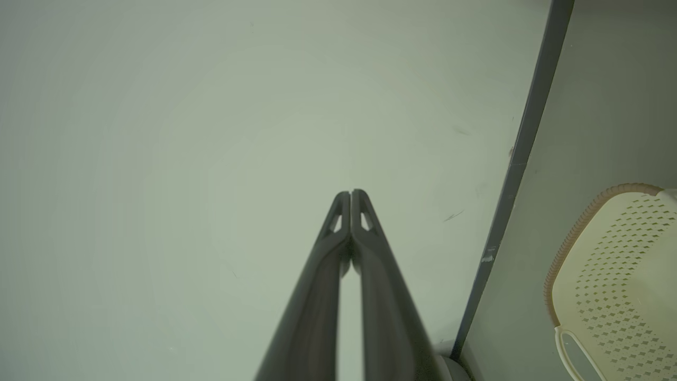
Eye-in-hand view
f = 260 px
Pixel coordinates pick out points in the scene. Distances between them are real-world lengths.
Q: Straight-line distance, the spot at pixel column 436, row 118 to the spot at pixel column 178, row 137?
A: 536 millimetres
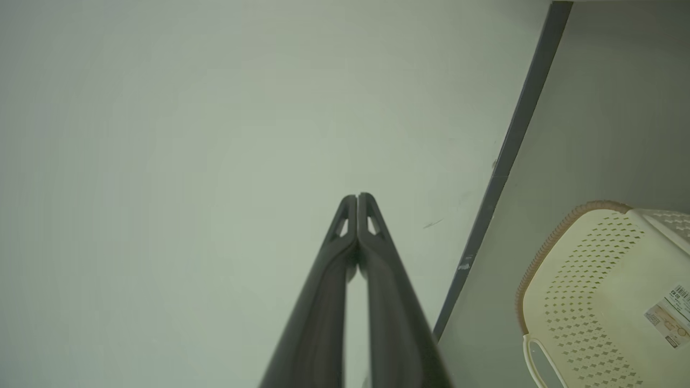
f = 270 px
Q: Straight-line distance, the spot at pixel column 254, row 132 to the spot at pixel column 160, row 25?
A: 224 millimetres
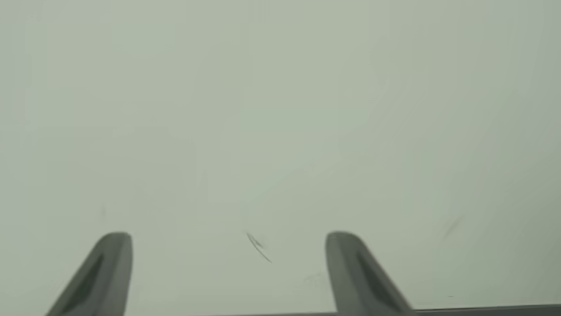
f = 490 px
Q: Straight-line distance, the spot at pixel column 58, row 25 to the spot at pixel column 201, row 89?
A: 171 millimetres
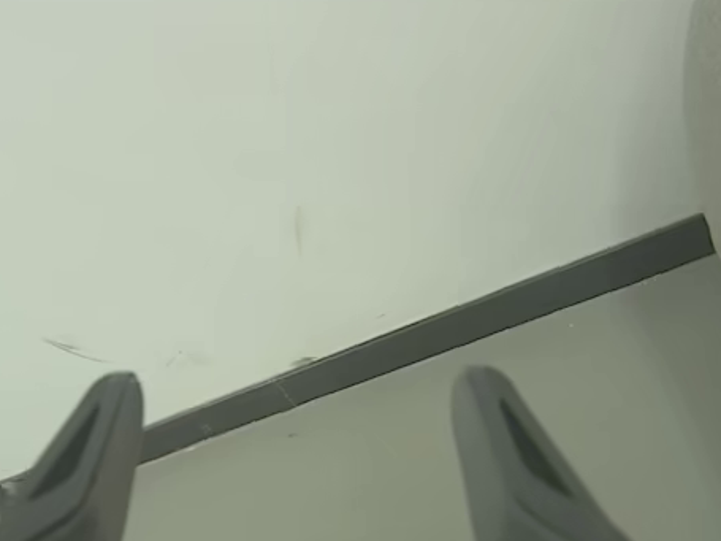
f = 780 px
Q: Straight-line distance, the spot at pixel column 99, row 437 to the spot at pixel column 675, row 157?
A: 625 millimetres
